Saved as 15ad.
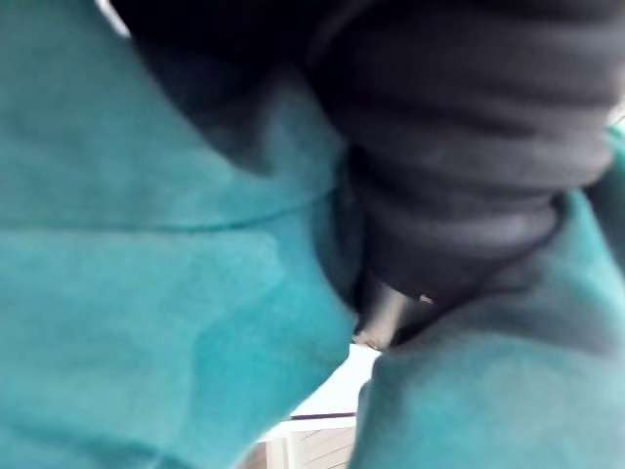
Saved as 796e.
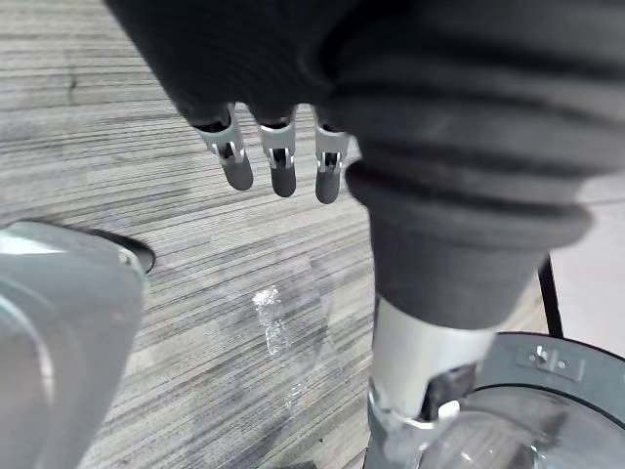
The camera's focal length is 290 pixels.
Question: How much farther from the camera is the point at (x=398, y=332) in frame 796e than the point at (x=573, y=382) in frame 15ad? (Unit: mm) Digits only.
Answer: 24

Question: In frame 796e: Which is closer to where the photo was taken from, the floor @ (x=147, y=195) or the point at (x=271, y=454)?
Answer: floor @ (x=147, y=195)

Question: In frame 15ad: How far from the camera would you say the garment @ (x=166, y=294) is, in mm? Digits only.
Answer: 56

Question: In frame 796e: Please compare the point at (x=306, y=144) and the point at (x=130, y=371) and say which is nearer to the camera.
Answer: point at (x=130, y=371)

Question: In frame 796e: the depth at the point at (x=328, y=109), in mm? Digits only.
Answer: 66

